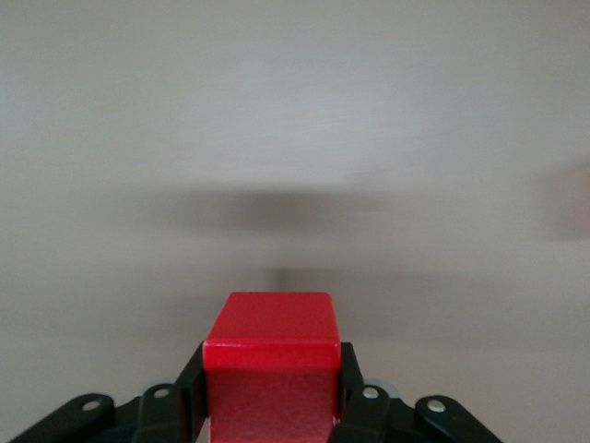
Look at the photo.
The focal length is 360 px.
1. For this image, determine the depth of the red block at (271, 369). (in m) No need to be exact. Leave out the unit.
0.13
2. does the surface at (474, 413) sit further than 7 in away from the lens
yes
